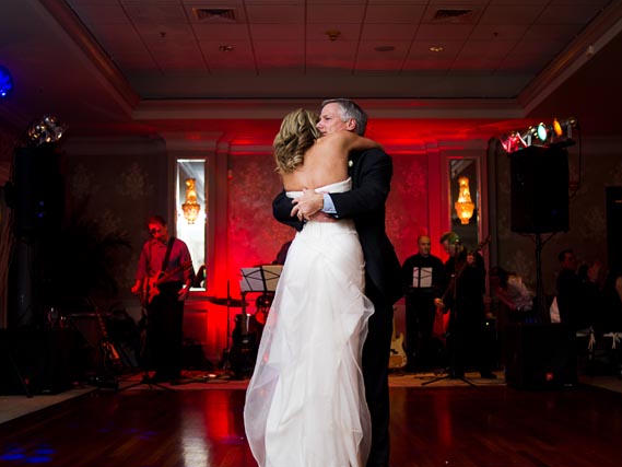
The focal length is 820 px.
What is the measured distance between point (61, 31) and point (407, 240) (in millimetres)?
5626

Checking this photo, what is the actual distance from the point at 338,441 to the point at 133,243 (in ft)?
27.7

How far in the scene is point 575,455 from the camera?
12.7ft

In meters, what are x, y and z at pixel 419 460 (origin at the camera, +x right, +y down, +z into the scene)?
(0.50, 1.05, 3.77)

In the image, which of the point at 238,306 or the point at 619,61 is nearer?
the point at 619,61

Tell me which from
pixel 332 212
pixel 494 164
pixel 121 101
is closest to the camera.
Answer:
pixel 332 212

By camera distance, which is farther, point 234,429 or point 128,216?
point 128,216

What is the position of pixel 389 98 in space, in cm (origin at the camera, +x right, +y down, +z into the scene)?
(96, -163, 996)

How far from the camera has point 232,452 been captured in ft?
13.4

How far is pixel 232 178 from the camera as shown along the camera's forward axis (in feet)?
37.2

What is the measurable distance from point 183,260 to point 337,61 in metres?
3.13

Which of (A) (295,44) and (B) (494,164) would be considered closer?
(A) (295,44)

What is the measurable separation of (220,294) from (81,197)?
7.85 feet

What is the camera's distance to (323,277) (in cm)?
320

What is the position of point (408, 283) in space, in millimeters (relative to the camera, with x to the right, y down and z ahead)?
(1117, 577, 9367)

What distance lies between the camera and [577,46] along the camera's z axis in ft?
26.5

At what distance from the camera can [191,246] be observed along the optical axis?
1084cm

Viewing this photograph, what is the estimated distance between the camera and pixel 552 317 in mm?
8581

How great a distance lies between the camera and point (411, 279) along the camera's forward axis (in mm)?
9343

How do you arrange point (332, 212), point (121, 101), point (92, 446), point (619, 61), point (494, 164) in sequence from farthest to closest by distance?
point (494, 164) → point (121, 101) → point (619, 61) → point (92, 446) → point (332, 212)

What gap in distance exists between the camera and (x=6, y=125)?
935 cm

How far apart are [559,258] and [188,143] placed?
16.4ft

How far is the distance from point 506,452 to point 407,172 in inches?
302
